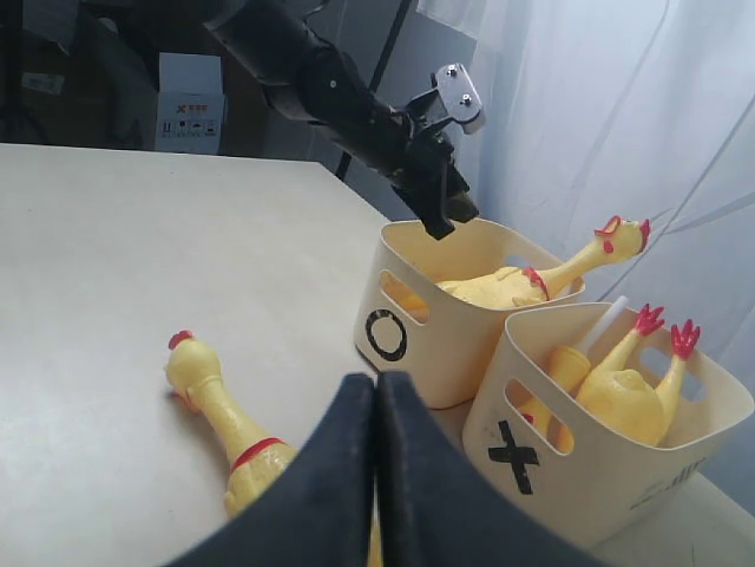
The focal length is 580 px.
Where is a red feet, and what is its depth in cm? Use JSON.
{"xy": [682, 339], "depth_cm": 63.1}
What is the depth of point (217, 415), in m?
0.49
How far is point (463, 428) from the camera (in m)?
0.59
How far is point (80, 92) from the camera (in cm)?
196.1
